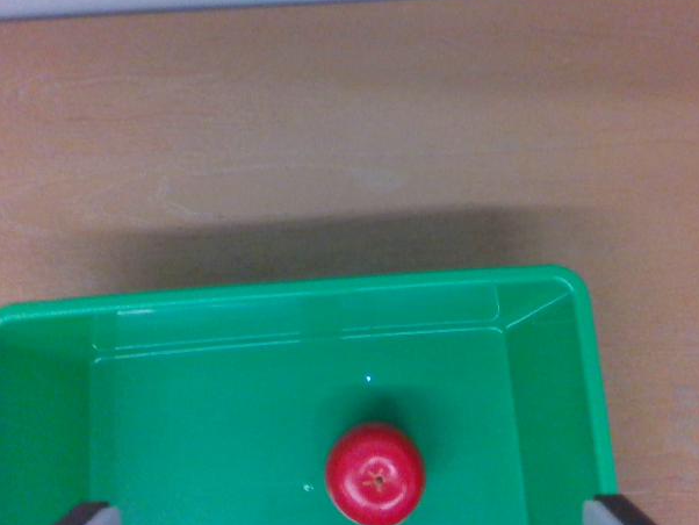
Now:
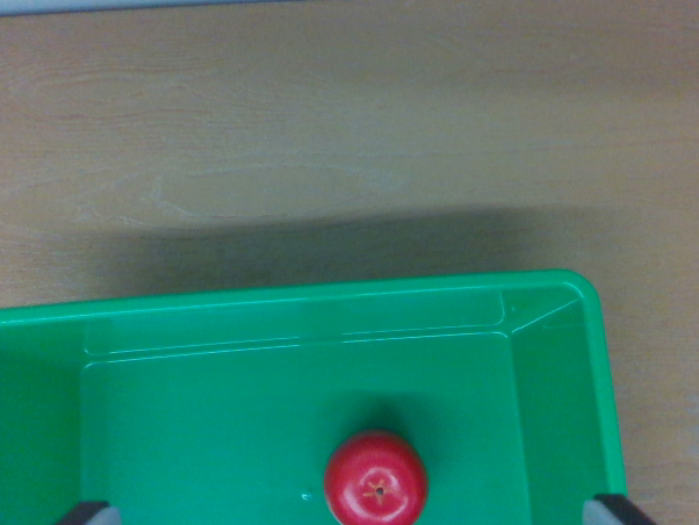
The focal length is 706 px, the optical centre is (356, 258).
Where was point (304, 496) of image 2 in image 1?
[306, 487]
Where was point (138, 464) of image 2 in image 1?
[145, 455]
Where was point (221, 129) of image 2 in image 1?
[224, 131]
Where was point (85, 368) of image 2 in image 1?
[93, 364]
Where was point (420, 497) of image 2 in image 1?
[418, 486]
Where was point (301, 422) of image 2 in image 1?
[302, 414]
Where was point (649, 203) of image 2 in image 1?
[640, 203]
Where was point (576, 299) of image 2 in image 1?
[567, 292]
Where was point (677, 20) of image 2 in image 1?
[668, 24]
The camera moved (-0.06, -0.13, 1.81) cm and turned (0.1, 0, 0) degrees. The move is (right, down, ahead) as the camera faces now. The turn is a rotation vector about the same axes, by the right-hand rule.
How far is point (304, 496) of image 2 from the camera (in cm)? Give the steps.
In image 1: (306, 487)
Lens distortion: small
Without the rotation = (306, 487) rotated by (-0.1, 0, 0) degrees = (306, 488)
Shift in y = 488 - 496 = -8 px, too small to triangulate
Depth by eye ≈ 55.8 cm
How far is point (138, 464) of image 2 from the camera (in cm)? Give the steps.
In image 1: (145, 455)
Lens distortion: small
Without the rotation = (145, 455) rotated by (-0.1, 0, 0) degrees = (145, 456)
Shift in y = 456 - 464 = -8 px, too small to triangulate
Depth by eye ≈ 55.9 cm
